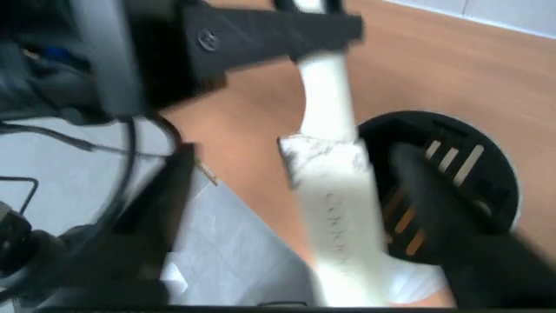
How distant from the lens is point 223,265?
130.4 cm

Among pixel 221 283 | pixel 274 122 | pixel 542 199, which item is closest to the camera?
pixel 542 199

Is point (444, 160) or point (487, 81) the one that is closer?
point (444, 160)

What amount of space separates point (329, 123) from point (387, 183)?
13.9cm

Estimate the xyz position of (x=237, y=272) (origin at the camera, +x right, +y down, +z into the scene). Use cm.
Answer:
(-17.8, 51.9, 126.5)

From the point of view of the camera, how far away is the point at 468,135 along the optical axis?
245mm

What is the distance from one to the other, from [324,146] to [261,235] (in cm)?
123.4

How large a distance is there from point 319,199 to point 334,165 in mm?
19

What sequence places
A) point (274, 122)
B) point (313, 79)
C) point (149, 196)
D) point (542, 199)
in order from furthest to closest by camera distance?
point (274, 122) → point (542, 199) → point (313, 79) → point (149, 196)

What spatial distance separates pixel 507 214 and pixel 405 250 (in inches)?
3.10

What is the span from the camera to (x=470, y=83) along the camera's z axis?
1.653 ft

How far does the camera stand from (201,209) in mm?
1496

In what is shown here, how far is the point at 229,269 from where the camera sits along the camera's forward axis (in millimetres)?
1285

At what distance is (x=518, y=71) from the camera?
49.1cm

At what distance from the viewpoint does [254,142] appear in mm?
559

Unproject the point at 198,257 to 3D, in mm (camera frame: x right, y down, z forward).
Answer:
(-382, 490, 1368)

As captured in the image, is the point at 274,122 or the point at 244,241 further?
the point at 244,241

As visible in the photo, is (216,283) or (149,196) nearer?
(149,196)

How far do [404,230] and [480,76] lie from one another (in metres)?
0.443

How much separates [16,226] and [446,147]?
620mm

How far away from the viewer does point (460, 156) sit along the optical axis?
0.786 ft

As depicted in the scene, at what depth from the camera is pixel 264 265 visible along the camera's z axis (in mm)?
1238

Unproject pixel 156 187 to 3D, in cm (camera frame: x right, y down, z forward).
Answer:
(-3.9, 1.0, 9.3)
